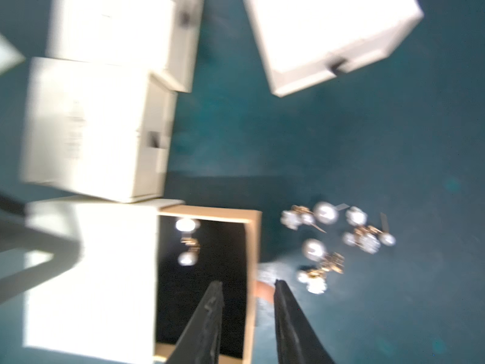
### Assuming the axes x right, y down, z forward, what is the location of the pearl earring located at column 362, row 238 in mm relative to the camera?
(87, 39, 144)

